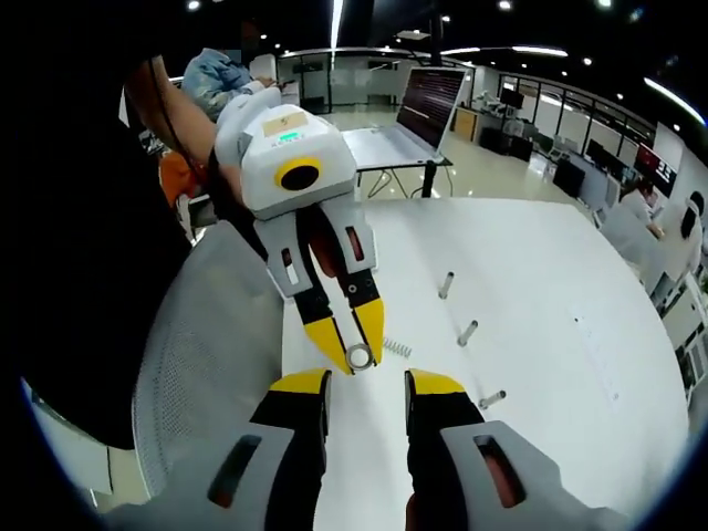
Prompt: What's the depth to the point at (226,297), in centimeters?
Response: 29.6 cm

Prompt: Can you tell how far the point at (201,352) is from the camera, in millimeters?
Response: 236 mm

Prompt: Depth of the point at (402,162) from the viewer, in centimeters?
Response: 49.7 cm

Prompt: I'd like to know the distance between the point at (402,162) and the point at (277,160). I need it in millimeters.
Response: 459 mm

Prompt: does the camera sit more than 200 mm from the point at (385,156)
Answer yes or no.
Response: Yes

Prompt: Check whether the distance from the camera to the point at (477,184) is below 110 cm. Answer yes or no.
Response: No

